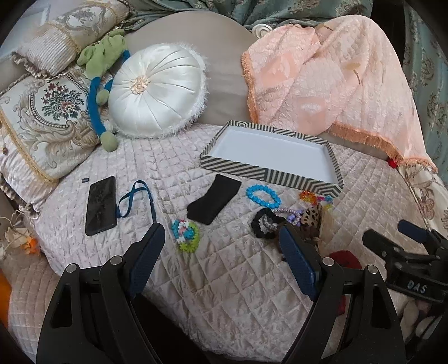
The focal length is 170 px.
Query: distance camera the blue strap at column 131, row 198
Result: 28 cm
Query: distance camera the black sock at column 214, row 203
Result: 29 cm
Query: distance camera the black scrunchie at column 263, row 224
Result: 28 cm
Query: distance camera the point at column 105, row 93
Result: 48 cm
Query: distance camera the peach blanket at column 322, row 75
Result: 44 cm
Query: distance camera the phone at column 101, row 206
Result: 30 cm
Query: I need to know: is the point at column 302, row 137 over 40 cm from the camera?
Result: yes
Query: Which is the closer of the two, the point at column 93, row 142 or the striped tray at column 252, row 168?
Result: the striped tray at column 252, row 168
